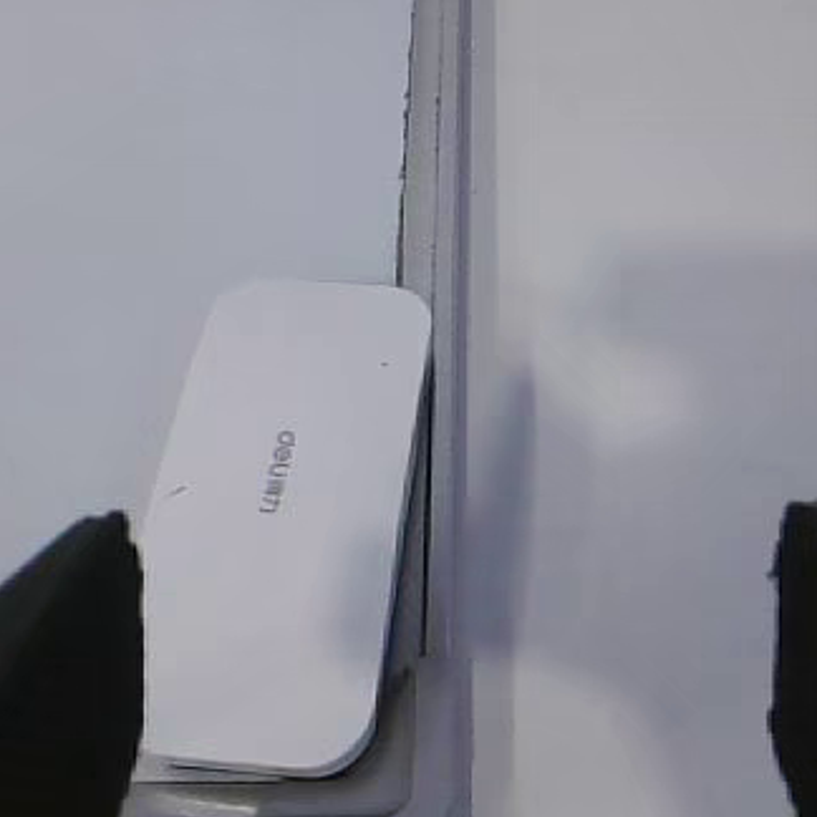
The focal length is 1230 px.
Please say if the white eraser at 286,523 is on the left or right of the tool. Confirmed: left.
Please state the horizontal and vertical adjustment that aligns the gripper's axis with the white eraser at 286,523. The gripper should go 37 mm left and 91 mm down.
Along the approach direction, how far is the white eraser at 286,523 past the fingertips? Roughly 151 mm.
